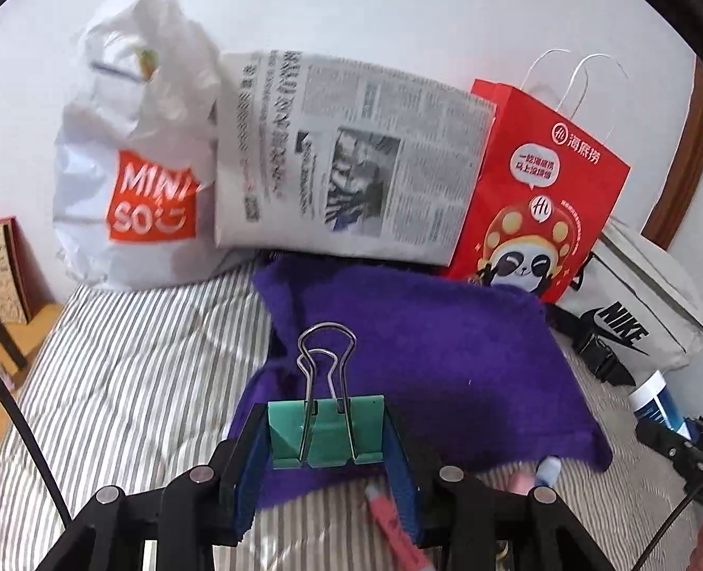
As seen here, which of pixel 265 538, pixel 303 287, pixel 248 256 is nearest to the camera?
pixel 265 538

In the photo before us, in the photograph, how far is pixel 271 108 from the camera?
0.829 ft

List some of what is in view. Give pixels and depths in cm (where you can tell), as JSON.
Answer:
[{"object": "green binder clip", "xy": [325, 430], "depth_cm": 10.2}, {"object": "purple towel", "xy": [435, 354], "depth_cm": 31.7}, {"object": "pink tube", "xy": [395, 532]}, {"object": "striped bedding", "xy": [130, 386], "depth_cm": 21.4}]

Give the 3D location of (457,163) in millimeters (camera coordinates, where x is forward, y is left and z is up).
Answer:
(306, -109, 128)

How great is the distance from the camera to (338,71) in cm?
24.8

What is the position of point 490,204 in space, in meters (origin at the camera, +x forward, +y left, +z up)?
(0.335, -0.157, 0.095)

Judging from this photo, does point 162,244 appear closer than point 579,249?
Yes

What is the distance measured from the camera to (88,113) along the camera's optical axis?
0.152 meters

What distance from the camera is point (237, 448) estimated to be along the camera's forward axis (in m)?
0.078

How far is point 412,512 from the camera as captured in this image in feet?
0.203

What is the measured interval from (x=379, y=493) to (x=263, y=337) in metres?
0.174

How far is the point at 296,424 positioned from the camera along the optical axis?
0.333 ft

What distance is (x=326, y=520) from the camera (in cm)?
17.5

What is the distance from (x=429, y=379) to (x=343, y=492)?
0.135 meters

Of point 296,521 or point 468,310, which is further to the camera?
point 468,310

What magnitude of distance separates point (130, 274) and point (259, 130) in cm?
19.1

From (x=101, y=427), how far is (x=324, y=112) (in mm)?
329

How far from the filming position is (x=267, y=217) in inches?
9.55
